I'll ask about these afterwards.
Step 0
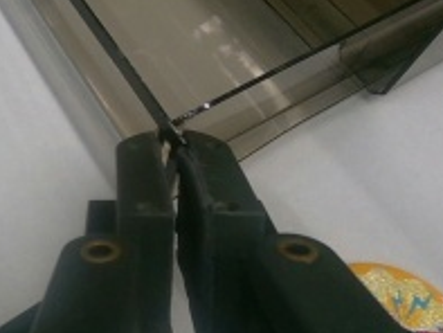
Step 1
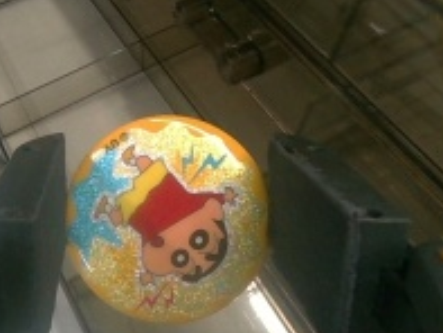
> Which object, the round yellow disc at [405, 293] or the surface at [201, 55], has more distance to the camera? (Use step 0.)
the surface at [201, 55]
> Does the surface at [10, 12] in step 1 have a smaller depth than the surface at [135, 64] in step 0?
no
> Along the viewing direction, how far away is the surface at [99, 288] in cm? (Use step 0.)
about 5.9 cm
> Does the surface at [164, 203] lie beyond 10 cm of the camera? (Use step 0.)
no
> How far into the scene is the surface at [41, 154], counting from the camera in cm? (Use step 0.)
about 12.4 cm
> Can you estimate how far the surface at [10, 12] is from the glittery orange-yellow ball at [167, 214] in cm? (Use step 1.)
about 17.7 cm
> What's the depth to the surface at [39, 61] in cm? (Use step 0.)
about 13.4 cm
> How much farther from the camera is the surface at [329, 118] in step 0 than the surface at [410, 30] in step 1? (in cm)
5.0 cm
